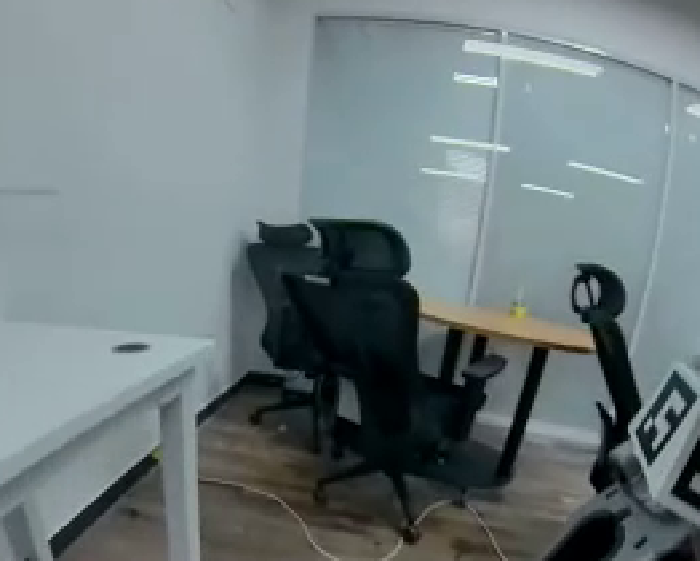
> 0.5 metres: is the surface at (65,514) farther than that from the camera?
Yes
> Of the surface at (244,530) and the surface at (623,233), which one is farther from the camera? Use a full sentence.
Of the two, the surface at (623,233) and the surface at (244,530), the farther is the surface at (623,233).
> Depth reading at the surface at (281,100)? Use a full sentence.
The distance from the camera to the surface at (281,100) is 2.42 metres.
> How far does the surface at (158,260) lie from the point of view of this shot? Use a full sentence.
The range from the camera to the surface at (158,260) is 1.50 metres.
